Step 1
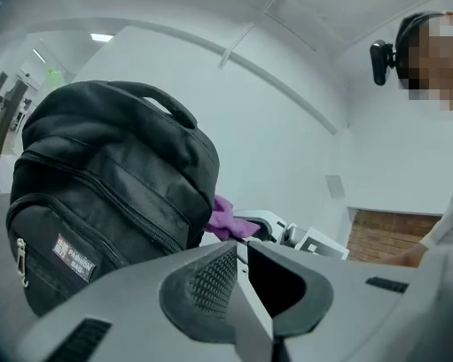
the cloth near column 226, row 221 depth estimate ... 7.4 in
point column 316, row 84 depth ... 38.4 in
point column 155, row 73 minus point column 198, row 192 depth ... 22.0 in
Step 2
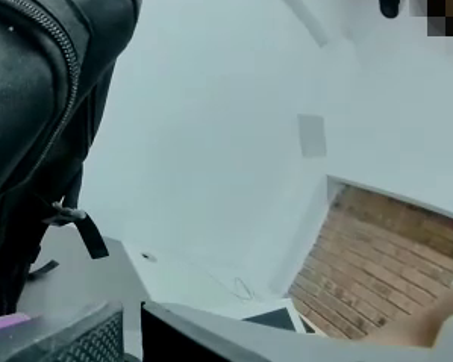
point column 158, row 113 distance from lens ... 30.2 in
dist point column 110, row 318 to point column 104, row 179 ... 28.0 in
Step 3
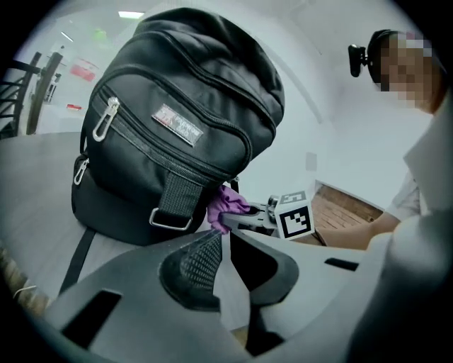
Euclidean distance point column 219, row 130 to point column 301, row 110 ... 51.0 in
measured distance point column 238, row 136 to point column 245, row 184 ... 32.7 in
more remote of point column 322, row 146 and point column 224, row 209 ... point column 322, row 146
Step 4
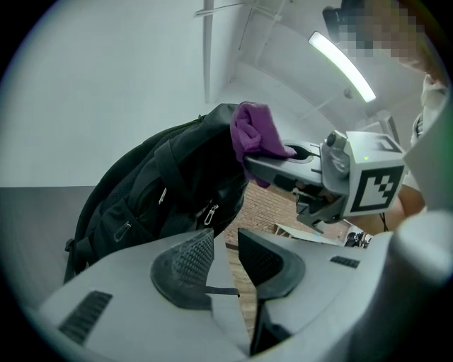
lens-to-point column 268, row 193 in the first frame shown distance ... 34.3 in
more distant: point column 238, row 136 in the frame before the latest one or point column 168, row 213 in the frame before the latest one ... point column 238, row 136 in the frame before the latest one
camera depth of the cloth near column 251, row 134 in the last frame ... 4.8 in
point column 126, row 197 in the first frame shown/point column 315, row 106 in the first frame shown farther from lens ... point column 315, row 106 in the first frame shown
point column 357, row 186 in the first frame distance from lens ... 33.3 in
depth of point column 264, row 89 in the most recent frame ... 69.0 in
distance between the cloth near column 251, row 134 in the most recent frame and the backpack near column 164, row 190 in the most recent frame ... 5.2 in
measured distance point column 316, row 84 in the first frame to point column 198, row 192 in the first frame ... 62.2 in
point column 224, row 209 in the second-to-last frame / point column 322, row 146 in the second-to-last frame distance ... 65.8 in
